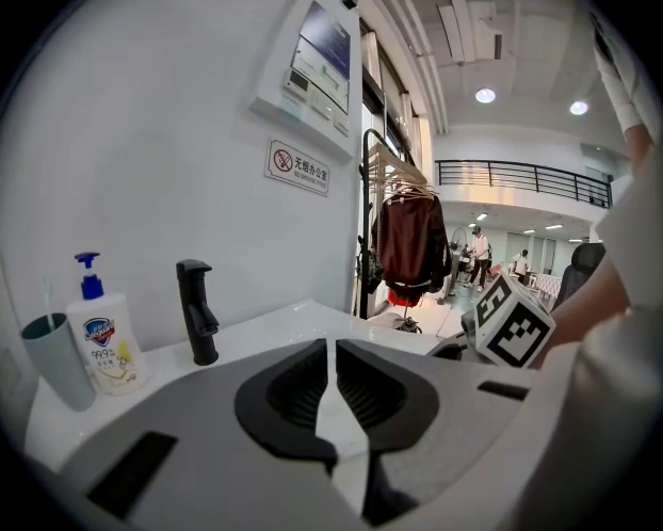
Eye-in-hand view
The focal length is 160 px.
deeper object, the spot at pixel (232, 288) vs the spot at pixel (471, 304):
the spot at pixel (471, 304)
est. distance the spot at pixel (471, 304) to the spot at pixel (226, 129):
3.7 metres
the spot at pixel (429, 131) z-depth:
3.0 metres
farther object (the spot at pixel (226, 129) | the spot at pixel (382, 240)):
the spot at pixel (382, 240)
